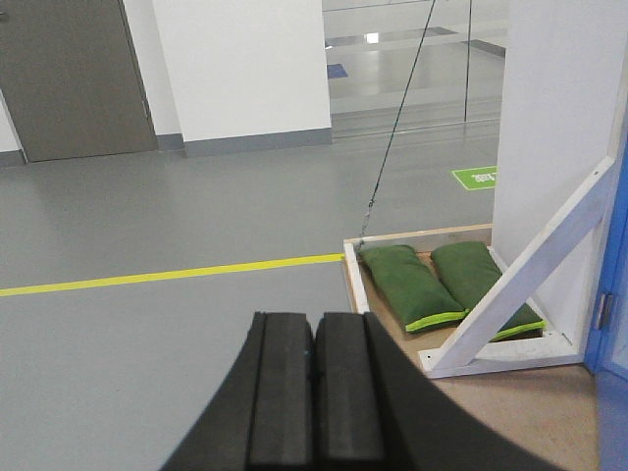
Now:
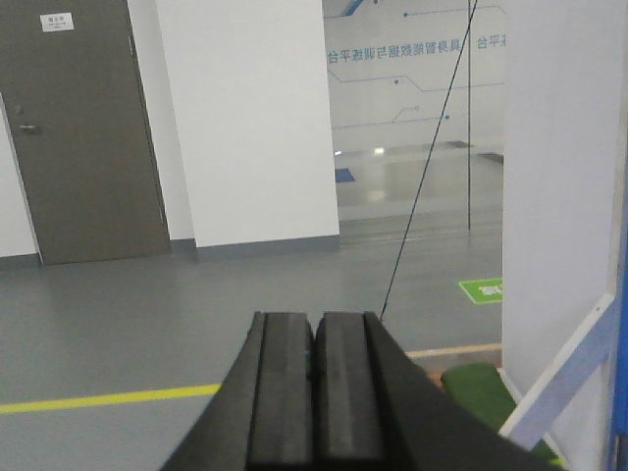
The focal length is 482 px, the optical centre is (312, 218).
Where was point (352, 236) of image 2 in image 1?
[345, 130]
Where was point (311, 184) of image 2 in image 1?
[301, 73]
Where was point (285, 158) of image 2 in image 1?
[273, 44]
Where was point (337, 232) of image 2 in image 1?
[329, 125]
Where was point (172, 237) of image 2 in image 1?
[158, 132]
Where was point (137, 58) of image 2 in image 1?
out of view
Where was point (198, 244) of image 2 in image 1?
[186, 139]
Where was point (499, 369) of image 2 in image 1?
[489, 246]
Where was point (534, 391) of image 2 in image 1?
[524, 254]
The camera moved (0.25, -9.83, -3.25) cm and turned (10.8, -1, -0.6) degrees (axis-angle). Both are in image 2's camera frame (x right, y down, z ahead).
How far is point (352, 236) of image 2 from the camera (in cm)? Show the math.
In image 1: (345, 130)
Lens distortion: small
Corrected for the turn = (345, 130) rotated by (-10.8, 1, 0.6) degrees = (353, 222)
Shift in y = 222 - 236 = -14 px
Pixels from centre = 222 - 218 = 4 px
Depth = (focal length × move down - pixels from centre × move ahead) / shift = (482 × (-9.83) - 4 × (-3.25)) / (-14) = (-4738.06 - (-13)) / (-14) = -4725.06 / (-14) = 337.5 cm
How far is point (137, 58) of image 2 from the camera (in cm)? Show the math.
In image 1: out of view, so can't triangulate
Depth ≈ 317.1 cm
